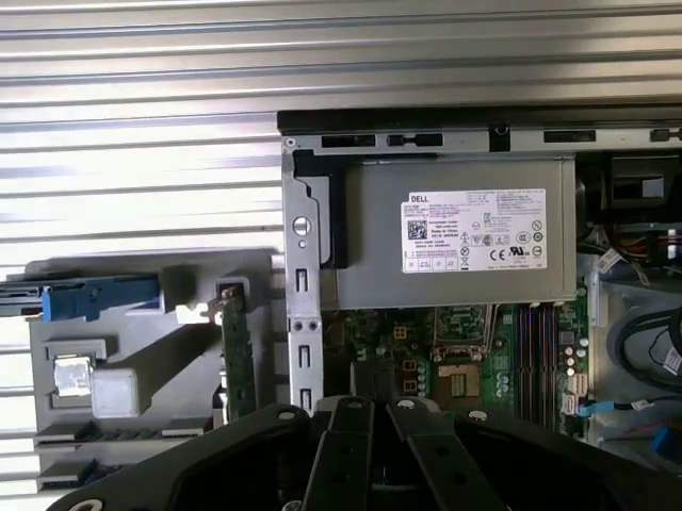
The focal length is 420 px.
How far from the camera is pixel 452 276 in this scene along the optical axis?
22.4cm

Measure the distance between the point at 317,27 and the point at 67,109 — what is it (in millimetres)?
233

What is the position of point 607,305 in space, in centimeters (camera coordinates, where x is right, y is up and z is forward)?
(24.3, -4.1, 38.1)

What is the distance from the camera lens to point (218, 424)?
0.302 m

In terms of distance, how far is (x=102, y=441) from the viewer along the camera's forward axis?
36.8cm

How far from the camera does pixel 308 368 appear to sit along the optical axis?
0.209m

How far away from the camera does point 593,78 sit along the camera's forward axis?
371 mm

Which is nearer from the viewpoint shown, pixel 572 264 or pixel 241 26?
pixel 572 264

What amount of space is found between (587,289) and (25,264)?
1.672 ft

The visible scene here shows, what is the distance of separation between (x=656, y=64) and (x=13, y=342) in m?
0.631

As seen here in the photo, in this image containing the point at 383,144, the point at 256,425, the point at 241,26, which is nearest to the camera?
the point at 256,425

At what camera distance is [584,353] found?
365mm

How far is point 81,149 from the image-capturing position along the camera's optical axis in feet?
1.221

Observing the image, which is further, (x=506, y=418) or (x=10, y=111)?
(x=10, y=111)

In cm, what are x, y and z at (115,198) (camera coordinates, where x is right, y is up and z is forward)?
(-20.3, 5.6, 37.4)

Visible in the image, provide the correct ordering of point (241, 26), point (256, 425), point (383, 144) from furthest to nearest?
point (241, 26) > point (383, 144) > point (256, 425)

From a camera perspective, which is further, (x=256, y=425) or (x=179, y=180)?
(x=179, y=180)

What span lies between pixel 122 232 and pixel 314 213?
250mm

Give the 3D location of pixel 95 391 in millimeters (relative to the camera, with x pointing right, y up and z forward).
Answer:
(-140, -74, 237)

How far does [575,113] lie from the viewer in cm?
21.1

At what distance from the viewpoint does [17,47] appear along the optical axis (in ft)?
1.206

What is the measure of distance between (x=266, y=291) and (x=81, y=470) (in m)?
0.224

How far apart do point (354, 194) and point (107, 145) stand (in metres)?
0.272
